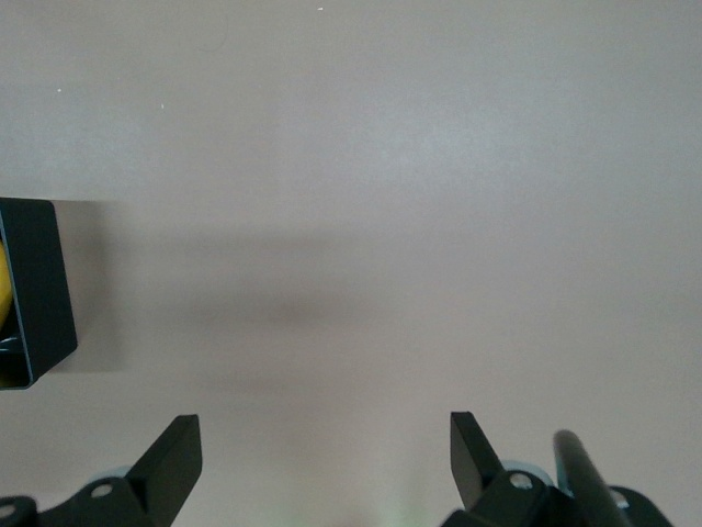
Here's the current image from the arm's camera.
Depth reading at the surface at x=464, y=63 in centimeters?
Answer:
54.3cm
Depth reading at the surface at x=90, y=329 in centimeters?
Answer:
62.8cm
Depth reading at the surface at x=473, y=286 in centimeters?
Answer:
60.1cm
